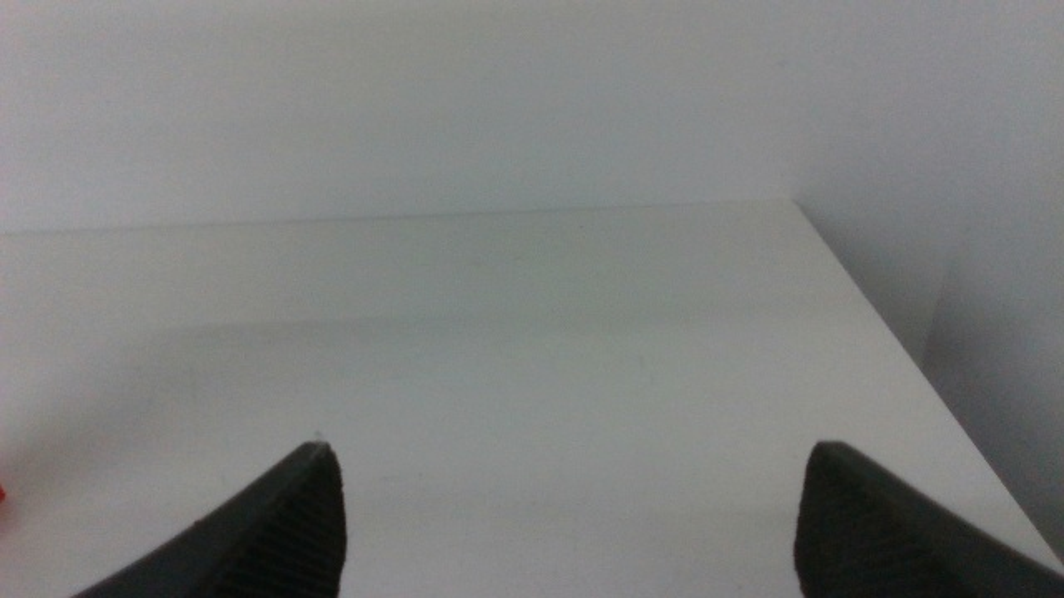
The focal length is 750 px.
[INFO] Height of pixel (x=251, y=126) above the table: 8 cm
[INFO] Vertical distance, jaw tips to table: 17 cm
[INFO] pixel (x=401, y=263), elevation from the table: 0 cm
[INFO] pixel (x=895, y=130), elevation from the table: 6 cm
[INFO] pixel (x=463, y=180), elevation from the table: 3 cm
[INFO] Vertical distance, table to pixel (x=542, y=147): 6 cm
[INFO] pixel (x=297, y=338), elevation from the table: 0 cm
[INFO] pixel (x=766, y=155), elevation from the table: 4 cm
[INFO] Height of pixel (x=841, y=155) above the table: 4 cm
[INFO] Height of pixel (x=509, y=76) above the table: 11 cm
